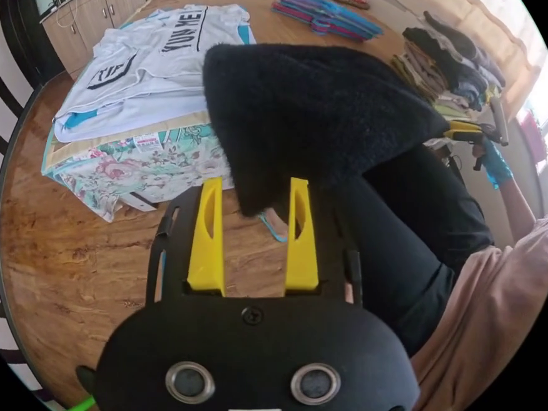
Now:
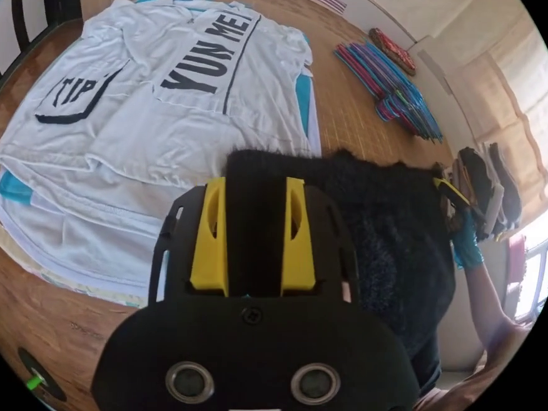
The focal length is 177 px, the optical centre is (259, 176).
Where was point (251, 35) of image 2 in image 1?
[204, 18]
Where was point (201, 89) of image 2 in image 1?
[183, 47]
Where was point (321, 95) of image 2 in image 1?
[258, 31]
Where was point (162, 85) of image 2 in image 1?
[162, 51]
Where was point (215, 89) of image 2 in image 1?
[190, 45]
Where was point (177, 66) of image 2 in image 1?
[167, 44]
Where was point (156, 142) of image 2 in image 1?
[167, 66]
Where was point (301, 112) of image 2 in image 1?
[243, 40]
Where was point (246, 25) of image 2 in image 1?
[199, 15]
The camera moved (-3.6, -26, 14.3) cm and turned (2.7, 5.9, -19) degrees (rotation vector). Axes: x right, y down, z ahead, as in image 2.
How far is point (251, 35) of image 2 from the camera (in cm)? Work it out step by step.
Same point in image 1: (204, 18)
Lens distortion: too large to triangulate
Depth ≈ 36.1 cm
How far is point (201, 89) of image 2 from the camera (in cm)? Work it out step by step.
Same point in image 1: (183, 47)
Lens distortion: too large to triangulate
Depth ≈ 23.9 cm
